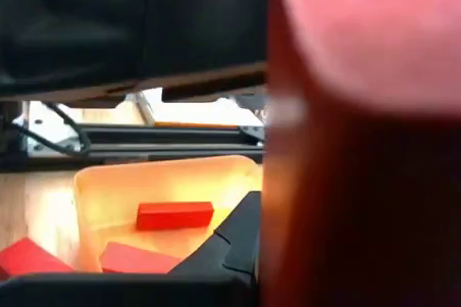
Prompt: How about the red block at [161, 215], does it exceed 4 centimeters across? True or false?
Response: false

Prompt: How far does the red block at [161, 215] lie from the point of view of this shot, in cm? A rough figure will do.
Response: ~33 centimeters

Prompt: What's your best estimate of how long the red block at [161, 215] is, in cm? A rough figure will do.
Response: ~8 centimeters

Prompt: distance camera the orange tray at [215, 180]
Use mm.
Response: ~369 millimeters

